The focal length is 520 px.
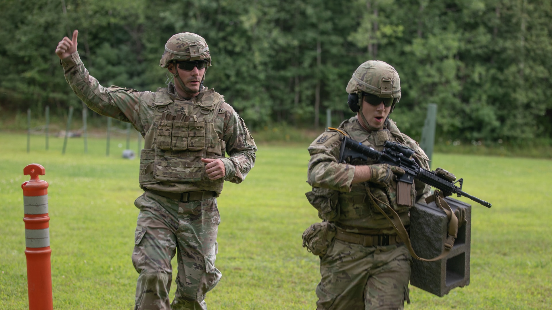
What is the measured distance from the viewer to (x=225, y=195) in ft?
44.9

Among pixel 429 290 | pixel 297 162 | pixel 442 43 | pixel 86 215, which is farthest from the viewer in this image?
pixel 442 43

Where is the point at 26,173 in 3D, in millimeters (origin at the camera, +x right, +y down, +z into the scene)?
(-1988, 150, 4113)

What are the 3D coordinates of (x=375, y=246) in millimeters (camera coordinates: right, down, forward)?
(758, 701, 3928)

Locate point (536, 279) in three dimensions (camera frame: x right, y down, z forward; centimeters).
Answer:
(351, 167, 695)

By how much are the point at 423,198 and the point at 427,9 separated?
115ft

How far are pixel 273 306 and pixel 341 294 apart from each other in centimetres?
184

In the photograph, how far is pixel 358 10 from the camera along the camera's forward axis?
36.5 metres

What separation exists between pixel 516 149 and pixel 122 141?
80.3 feet

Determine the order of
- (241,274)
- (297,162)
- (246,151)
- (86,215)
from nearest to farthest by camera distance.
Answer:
1. (246,151)
2. (241,274)
3. (86,215)
4. (297,162)

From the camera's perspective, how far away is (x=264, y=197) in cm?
1319

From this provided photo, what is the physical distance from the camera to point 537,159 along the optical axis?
95.5 feet

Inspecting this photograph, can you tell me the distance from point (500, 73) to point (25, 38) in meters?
34.3

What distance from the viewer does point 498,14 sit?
116 feet

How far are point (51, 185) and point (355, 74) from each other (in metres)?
11.6

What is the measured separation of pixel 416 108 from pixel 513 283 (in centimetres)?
2932

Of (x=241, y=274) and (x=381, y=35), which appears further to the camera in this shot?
(x=381, y=35)

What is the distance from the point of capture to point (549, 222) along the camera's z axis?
1115cm

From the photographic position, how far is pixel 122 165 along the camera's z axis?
18.8 metres

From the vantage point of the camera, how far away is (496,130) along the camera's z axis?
34312 mm

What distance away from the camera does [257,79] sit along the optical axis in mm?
37469

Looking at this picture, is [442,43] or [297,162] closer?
[297,162]
